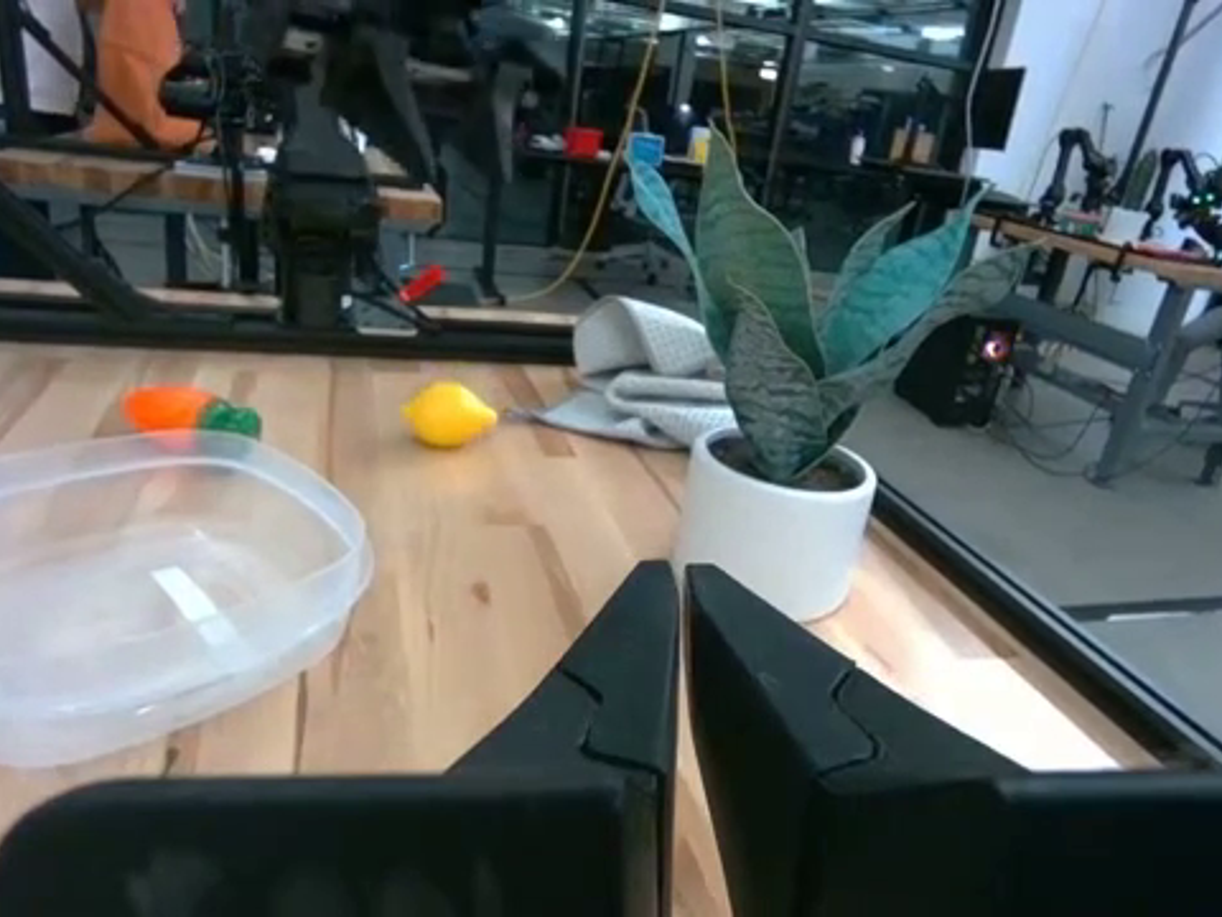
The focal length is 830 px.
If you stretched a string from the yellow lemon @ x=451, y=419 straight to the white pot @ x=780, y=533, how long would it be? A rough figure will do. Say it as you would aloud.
ten inches
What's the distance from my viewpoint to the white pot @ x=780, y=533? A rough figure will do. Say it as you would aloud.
sixteen inches
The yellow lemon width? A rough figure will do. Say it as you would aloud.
two inches
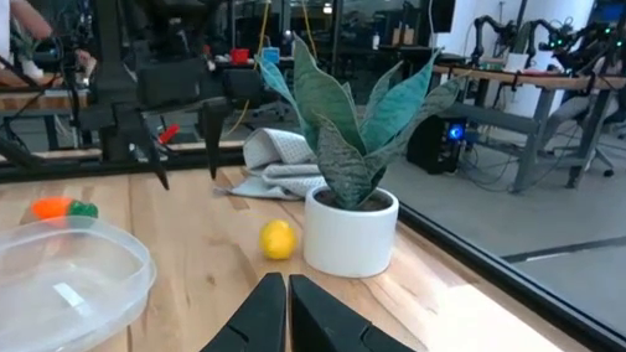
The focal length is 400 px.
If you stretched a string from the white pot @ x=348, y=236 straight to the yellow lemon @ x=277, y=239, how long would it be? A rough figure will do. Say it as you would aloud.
three inches
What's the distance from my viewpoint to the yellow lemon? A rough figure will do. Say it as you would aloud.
seventeen inches
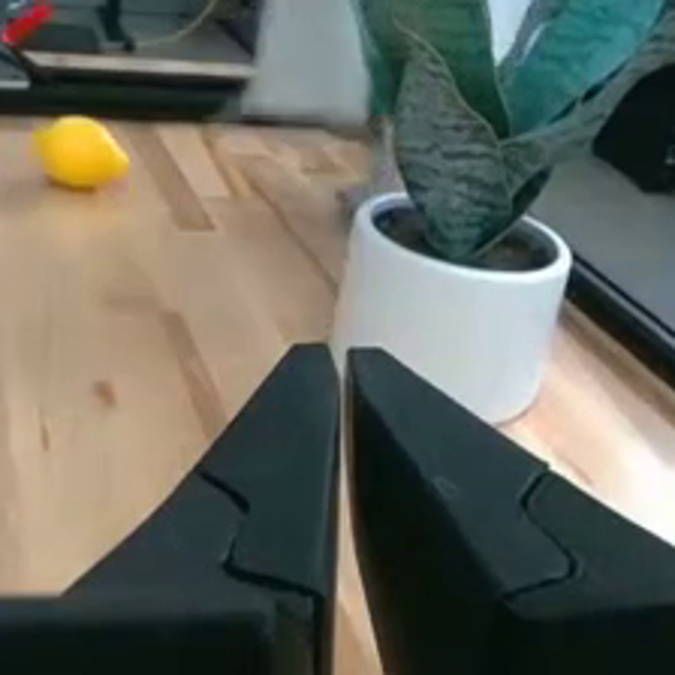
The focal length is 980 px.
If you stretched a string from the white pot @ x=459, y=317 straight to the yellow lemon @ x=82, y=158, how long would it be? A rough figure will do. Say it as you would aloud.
eleven inches
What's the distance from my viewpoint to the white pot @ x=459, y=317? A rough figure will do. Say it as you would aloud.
sixteen inches
